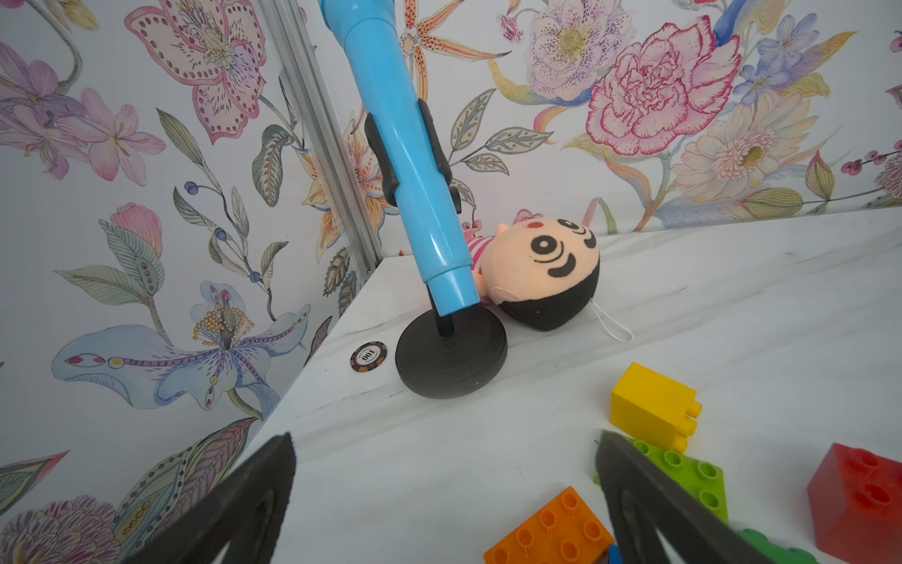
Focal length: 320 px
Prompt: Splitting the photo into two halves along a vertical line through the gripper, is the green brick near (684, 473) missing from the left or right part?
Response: left

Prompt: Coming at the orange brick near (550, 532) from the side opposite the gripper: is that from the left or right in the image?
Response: right

